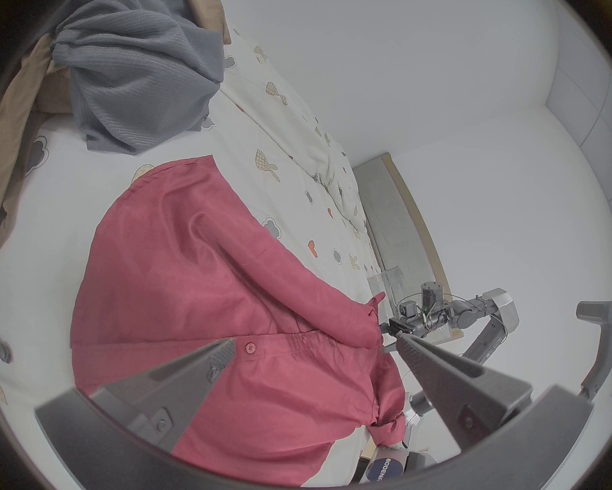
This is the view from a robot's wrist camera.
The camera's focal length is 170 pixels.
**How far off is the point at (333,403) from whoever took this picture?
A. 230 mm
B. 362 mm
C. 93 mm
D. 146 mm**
A

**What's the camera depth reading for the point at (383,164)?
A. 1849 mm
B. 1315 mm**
B

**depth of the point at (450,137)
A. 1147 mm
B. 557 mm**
A

